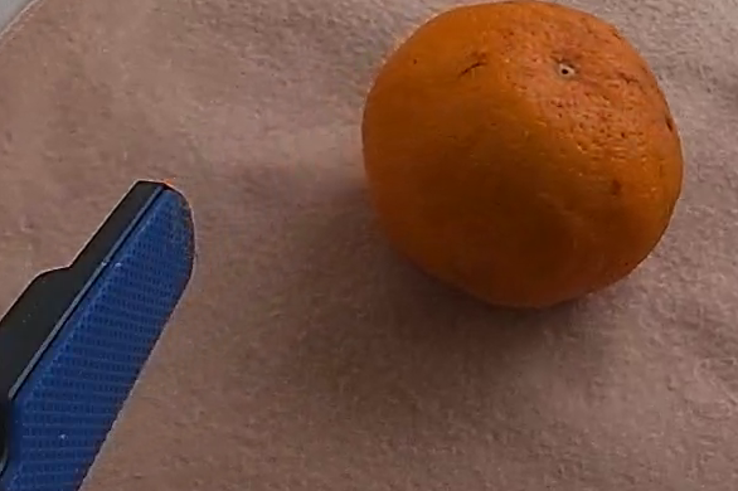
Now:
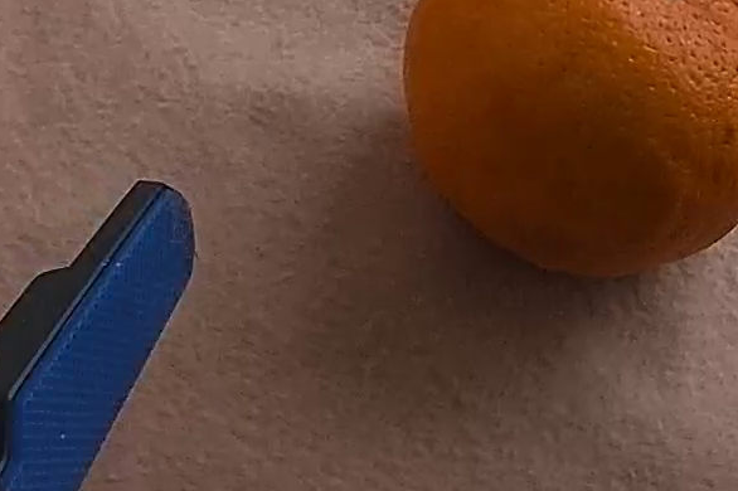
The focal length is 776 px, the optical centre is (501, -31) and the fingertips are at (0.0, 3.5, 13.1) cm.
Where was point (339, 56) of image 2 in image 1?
[316, 134]
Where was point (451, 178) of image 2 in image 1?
[400, 231]
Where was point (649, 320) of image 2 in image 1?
[577, 343]
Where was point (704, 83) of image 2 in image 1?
[591, 148]
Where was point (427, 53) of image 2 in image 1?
[377, 132]
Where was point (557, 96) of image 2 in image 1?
[471, 164]
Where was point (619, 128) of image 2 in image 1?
[520, 187]
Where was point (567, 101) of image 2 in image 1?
[478, 167]
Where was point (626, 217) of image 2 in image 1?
[534, 259]
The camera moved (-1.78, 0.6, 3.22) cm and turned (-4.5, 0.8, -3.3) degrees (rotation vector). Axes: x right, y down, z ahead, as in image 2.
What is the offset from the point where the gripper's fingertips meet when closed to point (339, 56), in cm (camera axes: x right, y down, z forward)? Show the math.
Match in image 1: (316, 134)
Lens distortion: too large to triangulate
Estimated depth ≈ 16.3 cm
Right of the camera = (x − centre x) × depth / focal length = (339 − 501) × 16.3 / 776 = -3.4 cm
Down from the camera = (y − centre y) × depth / focal length = (56 − (-31)) × 16.3 / 776 = 1.8 cm
From the fingertips = (right, down, depth) − fingertips = (-3.4, 1.8, 16.3) − (0.0, 3.5, 13.1) = (-3.4, -1.7, 3.2) cm
Between the fingers? no
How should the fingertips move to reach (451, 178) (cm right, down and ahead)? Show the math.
Match in image 1: (400, 231)
Lens distortion: too large to triangulate
Estimated depth ≈ 12.2 cm
Right of the camera = (x − centre x) × depth / focal length = (451 − 501) × 12.2 / 776 = -0.8 cm
Down from the camera = (y − centre y) × depth / focal length = (178 − (-31)) × 12.2 / 776 = 3.3 cm
From the fingertips = (right, down, depth) − fingertips = (-0.8, 3.3, 12.2) − (0.0, 3.5, 13.1) = (-0.8, -0.2, -0.9) cm
Between the fingers? yes
